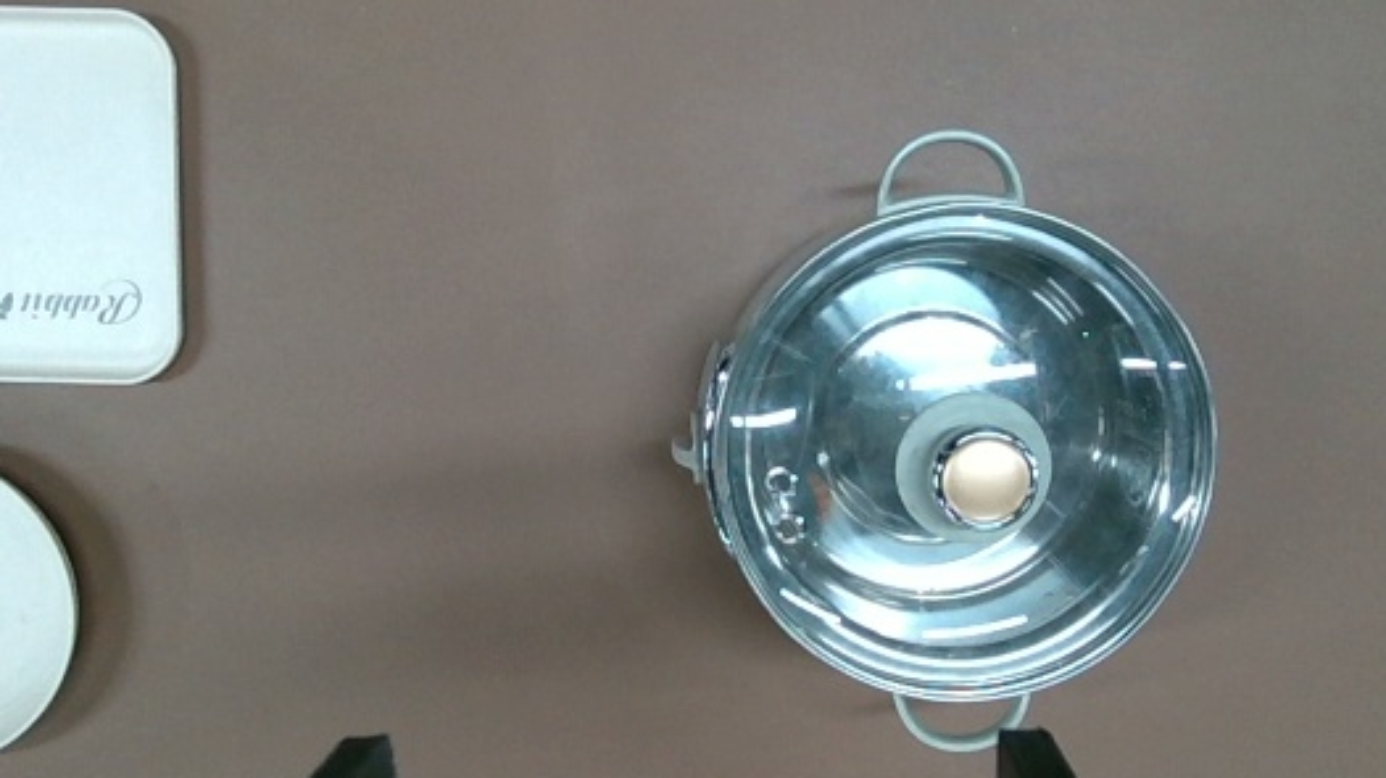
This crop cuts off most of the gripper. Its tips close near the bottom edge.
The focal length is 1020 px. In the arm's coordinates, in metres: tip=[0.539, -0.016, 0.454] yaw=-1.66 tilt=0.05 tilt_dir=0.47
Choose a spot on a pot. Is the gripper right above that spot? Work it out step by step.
Pot: pixel (949, 452)
Spot straight below the gripper: (755, 447)
Error right in the picture ~ 0.086 m
Error up in the picture ~ 0.007 m
Picture right, in the arm's axes = (cos(yaw), sin(yaw)) = (cos(-1.66), sin(-1.66)) = (-0.089, -0.996)
Picture up, in the arm's axes = (-sin(yaw), cos(yaw)) = (0.996, -0.089)
Move = error right * picture right + error up * picture up = 0.086 * (-0.089, -0.996) + 0.007 * (0.996, -0.089) = (-0.001, -0.086) m
Goal = tip + move = (0.539, -0.016) + (-0.001, -0.086) = (0.538, -0.102) m
Distance to move = sqrt((-0.001)**2 + (-0.086)**2) = 0.086 m
Lined up (within 0.02 m)? 0.086 >= 0.02, so no
